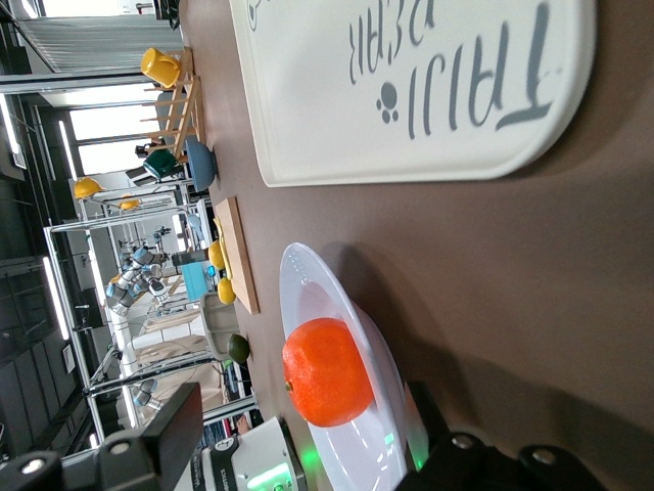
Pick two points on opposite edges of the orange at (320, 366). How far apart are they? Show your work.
Actual span: about 7.0 cm
Edge pixels: (303, 323), (343, 423)
Apparent span = sqrt((343 - 303)^2 + (423 - 323)^2) = 108 px
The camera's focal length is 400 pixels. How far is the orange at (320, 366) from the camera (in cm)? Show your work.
Distance from the camera = focal length * actual span / apparent span = 400 * 7.0 / 108 = 25.9 cm
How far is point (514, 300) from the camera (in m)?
0.145
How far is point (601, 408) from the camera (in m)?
0.120
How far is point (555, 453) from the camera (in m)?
0.098
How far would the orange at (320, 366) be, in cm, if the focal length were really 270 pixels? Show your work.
Distance from the camera = focal length * actual span / apparent span = 270 * 7.0 / 108 = 17.5 cm
